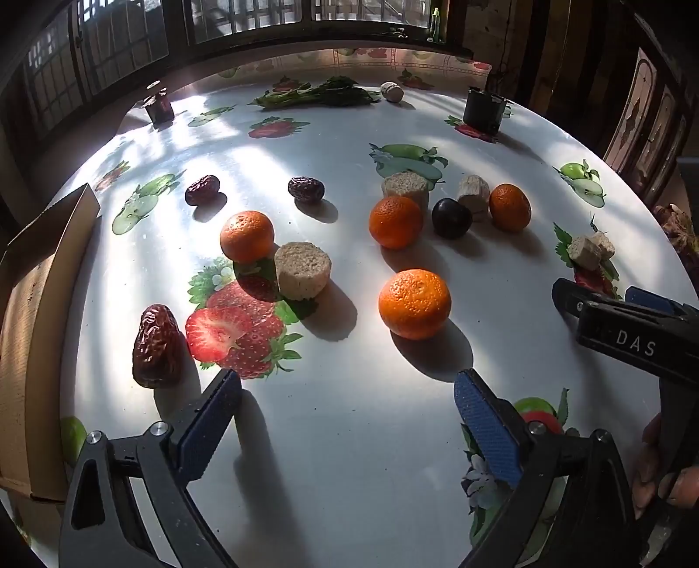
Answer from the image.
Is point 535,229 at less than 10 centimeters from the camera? no
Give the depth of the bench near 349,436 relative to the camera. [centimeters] 10.2 centimeters
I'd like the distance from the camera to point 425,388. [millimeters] 114 millimeters
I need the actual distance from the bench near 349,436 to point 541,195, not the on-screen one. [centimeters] 28.0 centimeters
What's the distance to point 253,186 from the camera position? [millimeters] 197 millimeters
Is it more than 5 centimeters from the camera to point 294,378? yes
